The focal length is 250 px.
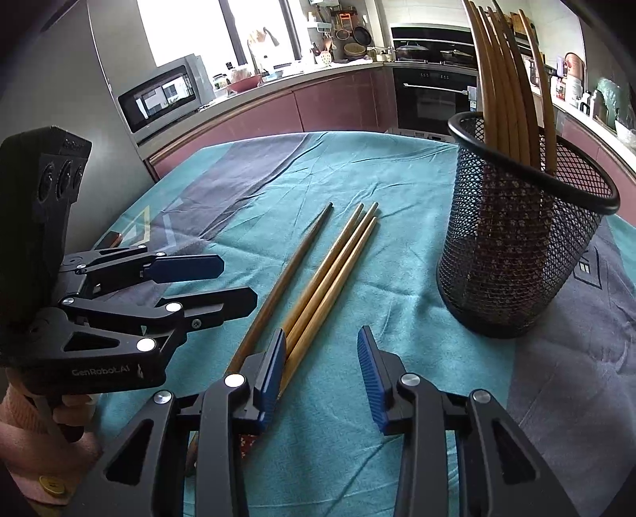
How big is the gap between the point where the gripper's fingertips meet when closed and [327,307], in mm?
22

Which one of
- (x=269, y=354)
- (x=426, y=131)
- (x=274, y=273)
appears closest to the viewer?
(x=269, y=354)

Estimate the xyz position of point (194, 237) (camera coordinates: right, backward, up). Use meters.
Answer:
(-0.130, -0.227, 0.039)

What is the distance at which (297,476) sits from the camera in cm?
8.6

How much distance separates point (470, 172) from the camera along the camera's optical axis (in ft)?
0.27

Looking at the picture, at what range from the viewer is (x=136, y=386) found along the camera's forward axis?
0.07 metres

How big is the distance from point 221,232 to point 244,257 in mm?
52

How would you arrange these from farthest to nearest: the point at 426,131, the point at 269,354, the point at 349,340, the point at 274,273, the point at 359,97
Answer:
the point at 426,131 > the point at 359,97 > the point at 274,273 > the point at 349,340 > the point at 269,354

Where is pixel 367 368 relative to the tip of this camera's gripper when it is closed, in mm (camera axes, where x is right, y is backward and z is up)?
(19, 33, -3)

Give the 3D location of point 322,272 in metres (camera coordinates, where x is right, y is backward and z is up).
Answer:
(0.002, -0.160, 0.002)

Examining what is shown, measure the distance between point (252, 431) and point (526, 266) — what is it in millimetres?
120

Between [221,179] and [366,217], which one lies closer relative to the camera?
[366,217]

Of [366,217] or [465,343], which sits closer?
[465,343]

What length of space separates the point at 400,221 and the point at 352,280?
0.07 metres

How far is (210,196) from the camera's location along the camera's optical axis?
0.28m

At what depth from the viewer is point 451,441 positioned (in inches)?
3.22

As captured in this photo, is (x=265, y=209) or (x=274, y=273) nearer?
(x=274, y=273)

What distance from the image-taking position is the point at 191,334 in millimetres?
151

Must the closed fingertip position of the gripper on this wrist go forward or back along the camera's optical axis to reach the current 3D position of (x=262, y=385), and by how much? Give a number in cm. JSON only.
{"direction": "back", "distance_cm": 5.1}

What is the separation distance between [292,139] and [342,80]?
132.8 centimetres

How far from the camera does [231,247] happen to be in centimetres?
20.2

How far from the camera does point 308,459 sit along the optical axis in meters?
0.09

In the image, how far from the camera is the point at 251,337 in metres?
0.14

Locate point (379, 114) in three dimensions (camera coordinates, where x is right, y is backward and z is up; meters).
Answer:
(0.515, -1.758, 1.401)

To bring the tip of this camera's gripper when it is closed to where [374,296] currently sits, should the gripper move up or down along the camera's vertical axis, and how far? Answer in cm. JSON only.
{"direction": "up", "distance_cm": 2.4}

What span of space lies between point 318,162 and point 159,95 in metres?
0.80

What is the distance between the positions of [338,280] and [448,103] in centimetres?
230.5
